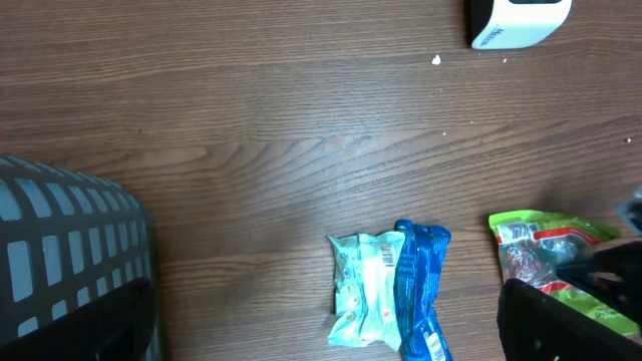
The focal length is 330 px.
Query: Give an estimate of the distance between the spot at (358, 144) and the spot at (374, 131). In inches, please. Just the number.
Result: 1.0
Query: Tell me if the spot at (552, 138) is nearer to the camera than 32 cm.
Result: No
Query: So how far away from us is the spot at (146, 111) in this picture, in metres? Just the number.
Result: 0.359
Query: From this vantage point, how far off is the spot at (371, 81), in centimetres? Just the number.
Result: 38.4
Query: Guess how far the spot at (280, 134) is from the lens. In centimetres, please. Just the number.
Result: 37.3
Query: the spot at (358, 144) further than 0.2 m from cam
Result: Yes
